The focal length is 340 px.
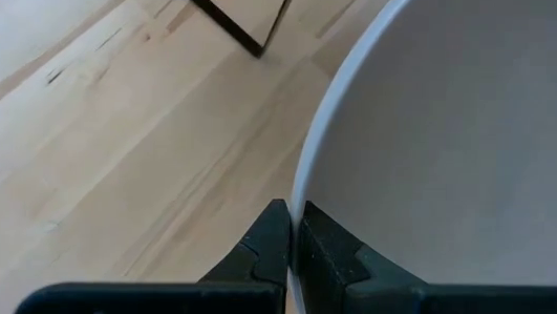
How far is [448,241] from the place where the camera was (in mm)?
149

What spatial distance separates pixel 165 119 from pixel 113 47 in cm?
6.8

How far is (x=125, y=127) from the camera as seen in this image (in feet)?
0.81

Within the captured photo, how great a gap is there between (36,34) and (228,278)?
271 mm

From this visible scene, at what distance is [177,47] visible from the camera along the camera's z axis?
0.27m

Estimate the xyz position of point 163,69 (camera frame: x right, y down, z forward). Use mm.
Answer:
(-91, -68, 262)

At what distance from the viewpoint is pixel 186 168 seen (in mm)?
253

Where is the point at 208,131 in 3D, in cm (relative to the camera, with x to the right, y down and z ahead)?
(-5.5, -2.0, 26.3)

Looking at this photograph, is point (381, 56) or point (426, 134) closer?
point (381, 56)

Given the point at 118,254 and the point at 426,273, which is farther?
the point at 118,254

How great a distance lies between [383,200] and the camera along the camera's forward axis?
132 millimetres

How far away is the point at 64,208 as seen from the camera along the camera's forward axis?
224 mm

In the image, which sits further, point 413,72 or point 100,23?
point 100,23

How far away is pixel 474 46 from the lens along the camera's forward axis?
0.12 metres

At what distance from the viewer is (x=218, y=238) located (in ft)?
0.82

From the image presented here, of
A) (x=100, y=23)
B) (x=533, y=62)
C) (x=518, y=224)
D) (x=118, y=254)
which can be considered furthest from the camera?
(x=100, y=23)

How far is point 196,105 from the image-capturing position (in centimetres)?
26.4

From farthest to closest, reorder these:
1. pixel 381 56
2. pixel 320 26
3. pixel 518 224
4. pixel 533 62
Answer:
pixel 320 26
pixel 518 224
pixel 533 62
pixel 381 56

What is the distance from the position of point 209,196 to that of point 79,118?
0.11 m

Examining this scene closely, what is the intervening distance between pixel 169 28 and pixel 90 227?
0.534 ft

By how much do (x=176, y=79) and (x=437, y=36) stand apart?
0.660ft

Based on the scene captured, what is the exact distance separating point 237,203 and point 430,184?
153mm

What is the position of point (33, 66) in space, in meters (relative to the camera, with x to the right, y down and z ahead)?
(-0.177, -0.065, 0.235)
